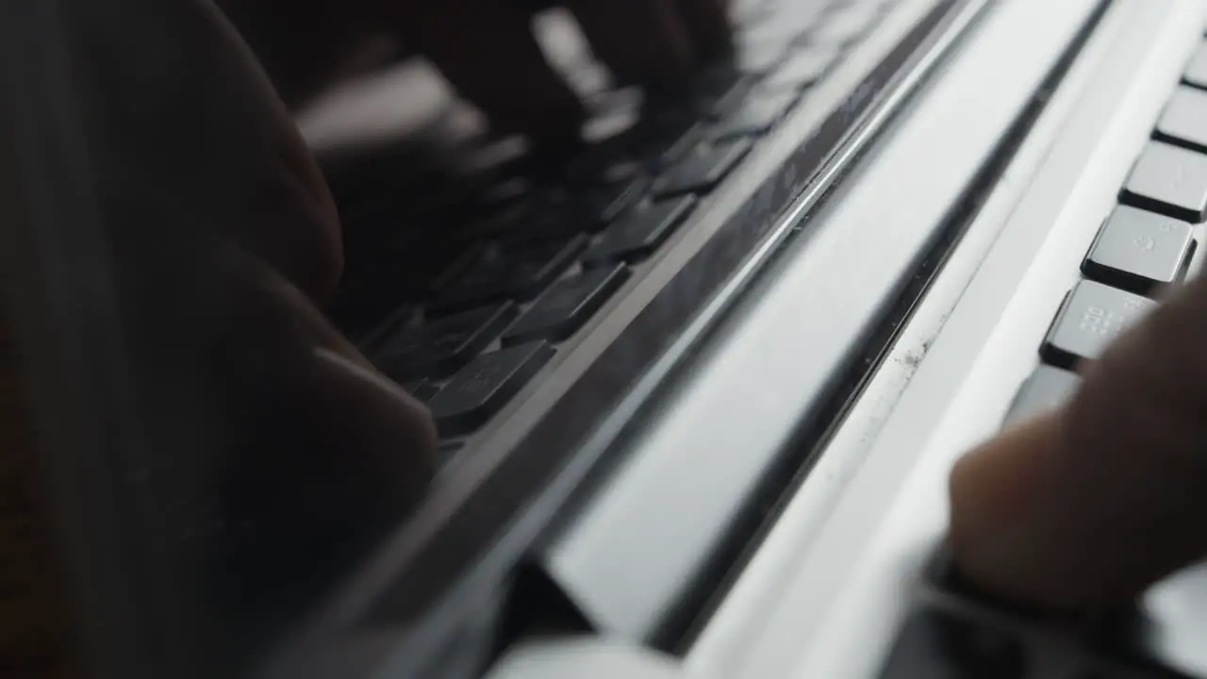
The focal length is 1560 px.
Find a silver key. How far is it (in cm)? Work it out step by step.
Pixel: (1091, 322)
Opposite edges: (1043, 356), (1138, 295)
Size in the image = sqrt((1138 - 1043)^2 + (356 - 295)^2) = 113 px
Real size ≈ 1.2 cm
Depth = focal length * real size / size in the image = 1560 * 1.2 / 113 = 16.6 cm
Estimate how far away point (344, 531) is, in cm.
13.9
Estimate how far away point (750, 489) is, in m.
0.151
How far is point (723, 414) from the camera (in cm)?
15.6
